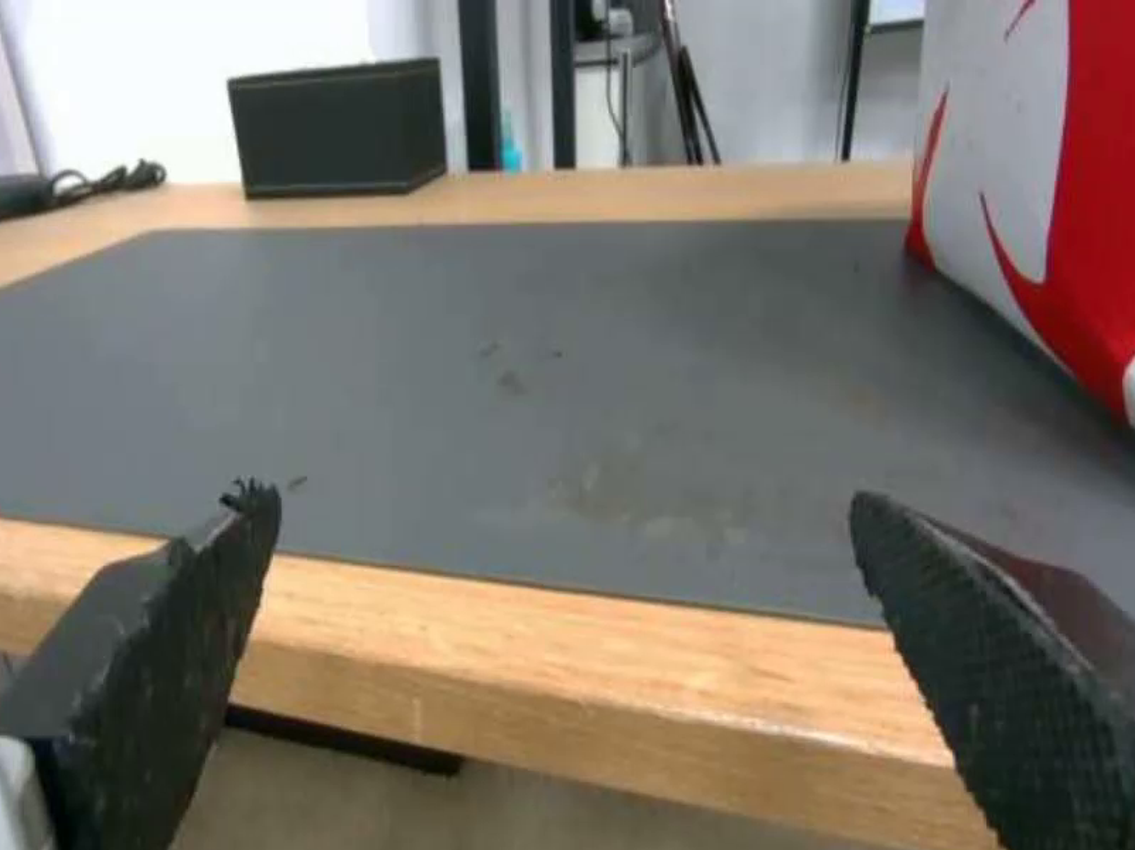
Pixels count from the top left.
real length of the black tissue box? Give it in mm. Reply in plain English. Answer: Around 226 mm long.
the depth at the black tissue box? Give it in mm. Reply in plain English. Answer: Roughly 717 mm from the viewpoint.
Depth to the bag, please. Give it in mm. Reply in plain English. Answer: That's 233 mm.
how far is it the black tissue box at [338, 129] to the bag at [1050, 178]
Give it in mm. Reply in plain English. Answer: ~640 mm
